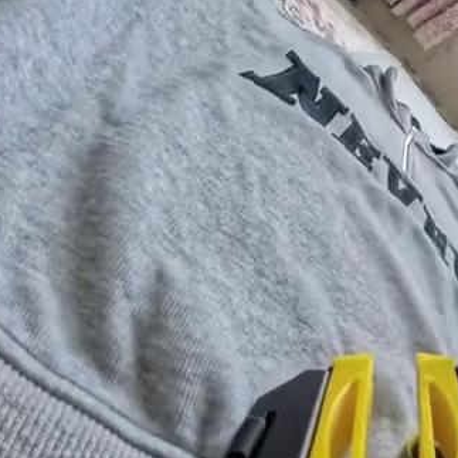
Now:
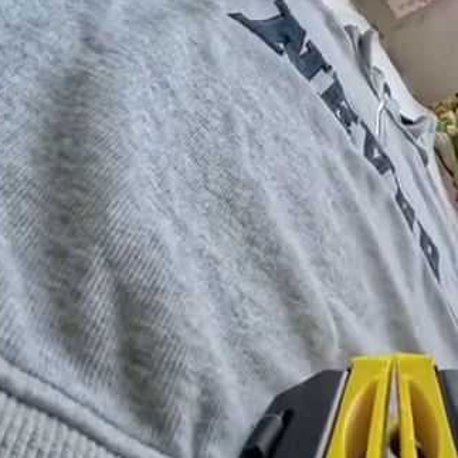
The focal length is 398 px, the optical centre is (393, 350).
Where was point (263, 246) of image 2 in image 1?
[271, 278]
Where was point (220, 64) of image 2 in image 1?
[232, 121]
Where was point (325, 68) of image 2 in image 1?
[342, 111]
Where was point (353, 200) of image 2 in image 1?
[373, 231]
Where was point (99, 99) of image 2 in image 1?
[117, 165]
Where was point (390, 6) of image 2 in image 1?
[417, 39]
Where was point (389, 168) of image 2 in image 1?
[416, 198]
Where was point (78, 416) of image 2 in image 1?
[97, 409]
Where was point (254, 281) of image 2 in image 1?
[263, 307]
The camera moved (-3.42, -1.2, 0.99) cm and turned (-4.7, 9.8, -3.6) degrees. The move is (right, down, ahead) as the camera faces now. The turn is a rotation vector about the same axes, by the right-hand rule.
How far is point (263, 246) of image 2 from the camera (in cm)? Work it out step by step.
Match in image 1: (271, 278)
Lens distortion: too large to triangulate
Depth by eye ≈ 17.8 cm
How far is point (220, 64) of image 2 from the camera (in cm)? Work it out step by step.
Match in image 1: (232, 121)
Lens distortion: too large to triangulate
Depth by eye ≈ 19.2 cm
